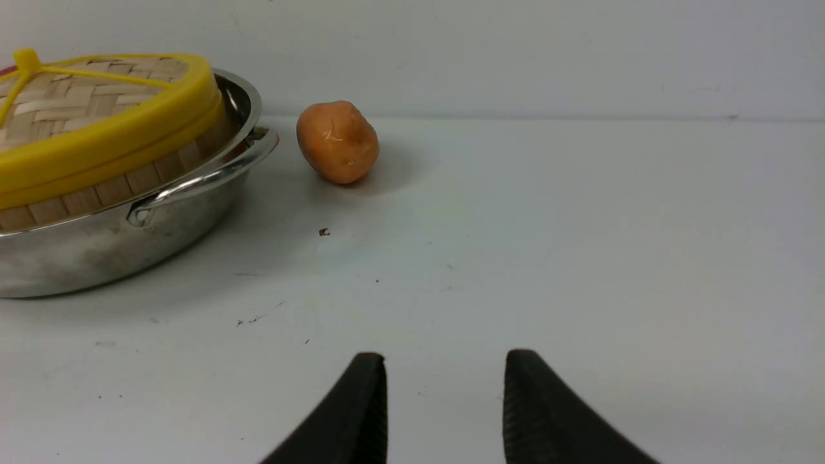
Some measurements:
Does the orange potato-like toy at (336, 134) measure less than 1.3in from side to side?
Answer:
No.
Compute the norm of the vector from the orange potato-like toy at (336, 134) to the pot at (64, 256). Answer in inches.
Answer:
Approximately 7.8in.
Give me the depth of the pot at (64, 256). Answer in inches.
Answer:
Approximately 13.6in.
